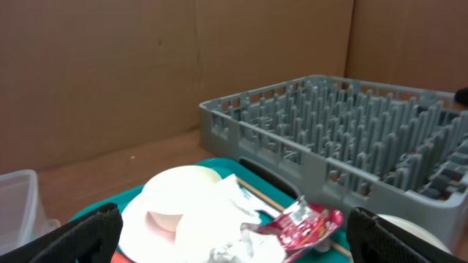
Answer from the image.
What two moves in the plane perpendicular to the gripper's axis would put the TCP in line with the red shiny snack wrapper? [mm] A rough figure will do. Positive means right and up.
(+98, -173)
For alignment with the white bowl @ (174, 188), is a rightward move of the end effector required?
No.
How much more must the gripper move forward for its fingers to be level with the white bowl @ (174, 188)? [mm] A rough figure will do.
213
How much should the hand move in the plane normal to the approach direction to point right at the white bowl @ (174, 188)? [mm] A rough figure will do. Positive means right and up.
(-91, -162)
